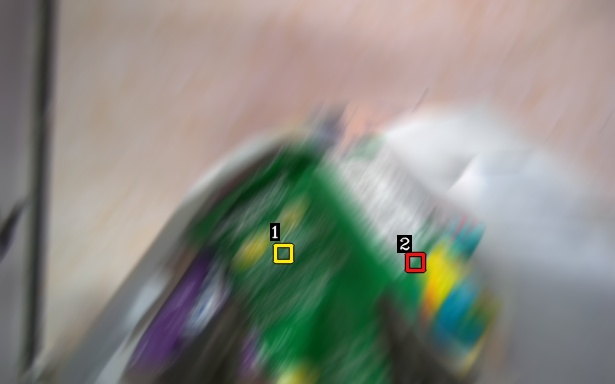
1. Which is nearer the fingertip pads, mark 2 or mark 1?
mark 1
